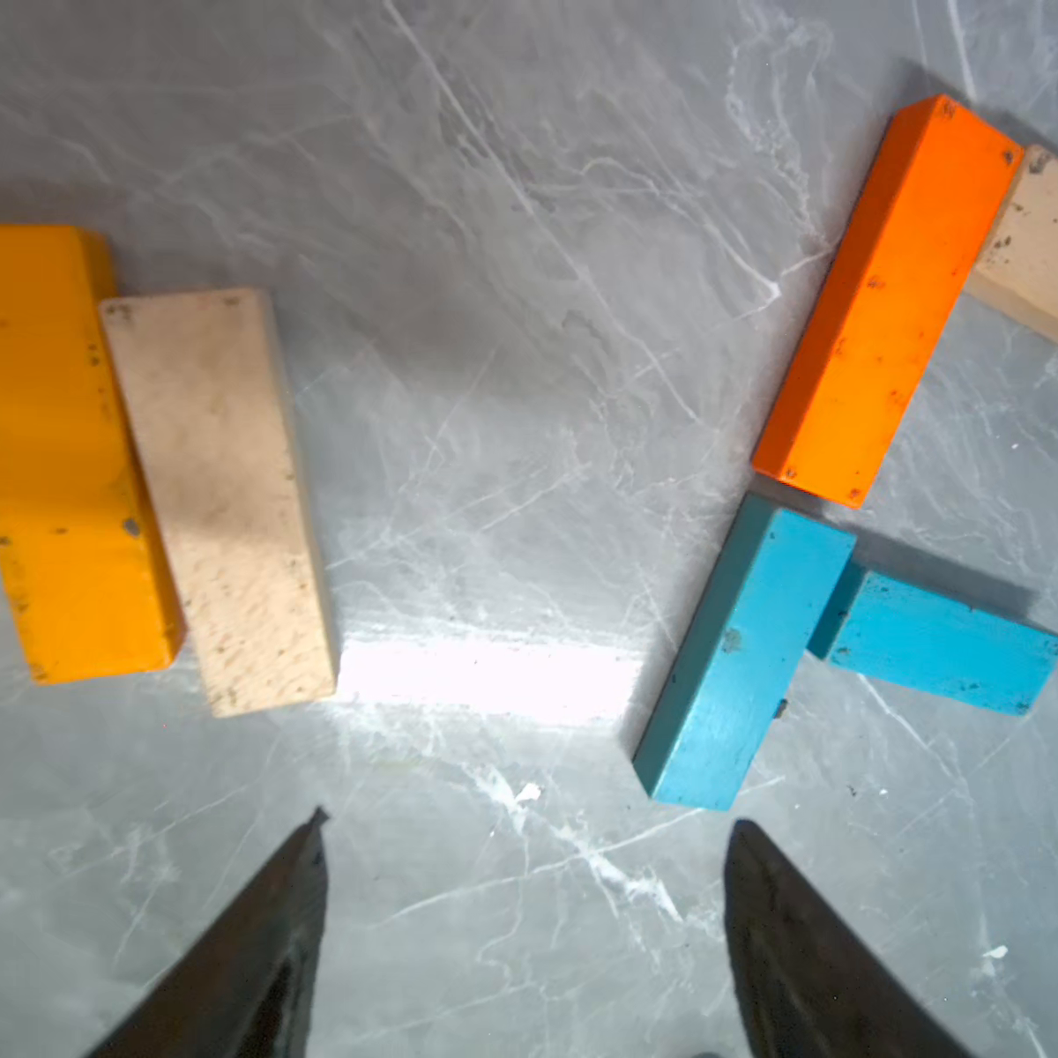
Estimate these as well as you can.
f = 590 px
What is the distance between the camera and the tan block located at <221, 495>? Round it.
It's roughly 13 cm from the lens.
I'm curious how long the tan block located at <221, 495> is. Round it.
Around 9 cm long.
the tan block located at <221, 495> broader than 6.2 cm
no
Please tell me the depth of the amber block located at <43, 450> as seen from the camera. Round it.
Depth: 12 cm.
